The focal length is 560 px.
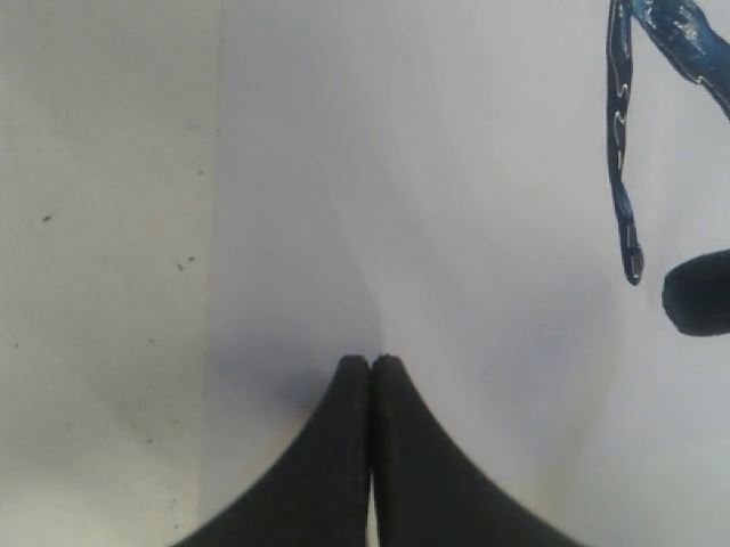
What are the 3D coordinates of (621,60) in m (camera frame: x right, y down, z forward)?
(0.071, -0.051, 0.155)

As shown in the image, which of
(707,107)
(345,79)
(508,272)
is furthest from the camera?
(707,107)

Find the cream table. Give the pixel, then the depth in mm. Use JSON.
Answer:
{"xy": [102, 228], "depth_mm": 105}

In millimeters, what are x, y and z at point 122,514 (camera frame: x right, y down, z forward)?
(-47, 52, 112)

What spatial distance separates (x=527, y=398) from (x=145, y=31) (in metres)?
0.13

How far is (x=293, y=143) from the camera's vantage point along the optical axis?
11.9 centimetres

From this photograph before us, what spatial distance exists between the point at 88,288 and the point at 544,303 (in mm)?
112

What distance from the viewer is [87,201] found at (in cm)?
10.3

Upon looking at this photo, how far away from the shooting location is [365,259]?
129 millimetres

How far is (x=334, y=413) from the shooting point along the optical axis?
0.298 feet

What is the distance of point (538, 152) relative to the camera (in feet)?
0.48

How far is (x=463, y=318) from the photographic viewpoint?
5.61 inches

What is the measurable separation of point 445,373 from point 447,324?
1.3cm

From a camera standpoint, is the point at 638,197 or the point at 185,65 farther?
the point at 638,197

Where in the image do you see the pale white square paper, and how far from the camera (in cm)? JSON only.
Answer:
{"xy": [456, 171], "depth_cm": 13.7}

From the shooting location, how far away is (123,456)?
111 mm

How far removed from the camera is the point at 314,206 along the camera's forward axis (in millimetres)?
122

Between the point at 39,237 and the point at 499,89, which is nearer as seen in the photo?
the point at 39,237
